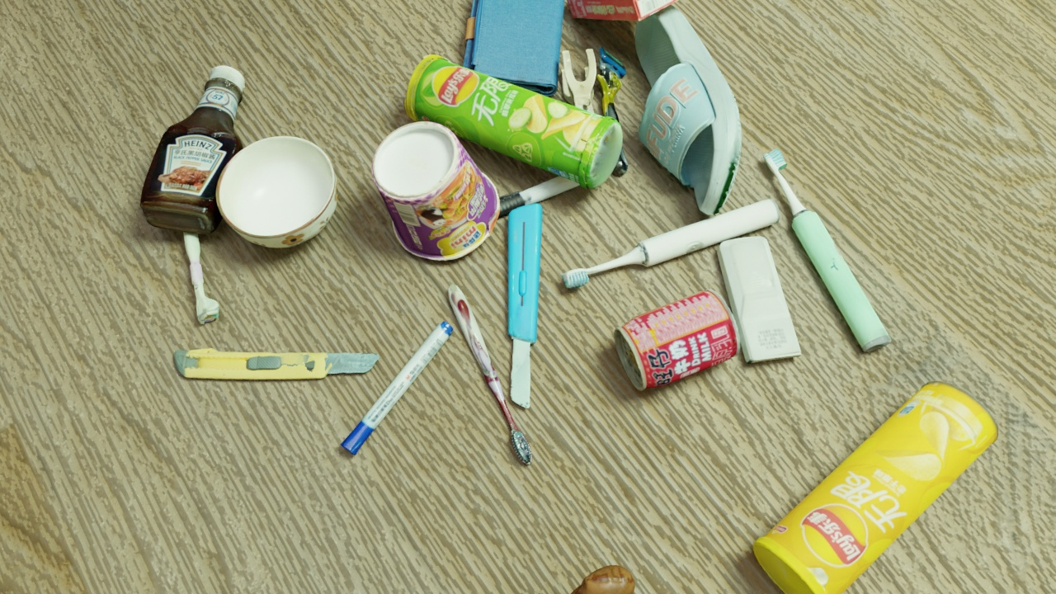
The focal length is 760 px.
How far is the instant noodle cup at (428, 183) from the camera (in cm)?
71.6
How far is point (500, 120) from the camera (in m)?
0.718
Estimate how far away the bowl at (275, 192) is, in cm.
74.4
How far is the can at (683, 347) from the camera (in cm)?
67.3
